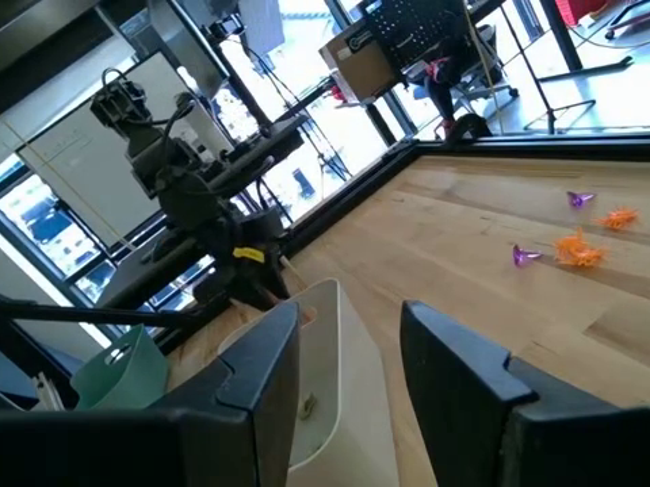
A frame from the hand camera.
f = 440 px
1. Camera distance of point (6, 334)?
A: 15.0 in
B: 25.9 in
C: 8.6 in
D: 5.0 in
B
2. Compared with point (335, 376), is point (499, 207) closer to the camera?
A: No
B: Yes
A
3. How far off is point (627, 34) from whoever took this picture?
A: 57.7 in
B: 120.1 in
B
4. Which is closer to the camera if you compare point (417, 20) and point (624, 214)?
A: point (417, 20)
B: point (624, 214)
B
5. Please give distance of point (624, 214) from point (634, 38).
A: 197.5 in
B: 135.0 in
B
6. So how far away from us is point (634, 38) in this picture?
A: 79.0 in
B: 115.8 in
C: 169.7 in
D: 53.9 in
B
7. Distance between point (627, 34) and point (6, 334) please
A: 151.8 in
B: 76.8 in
A
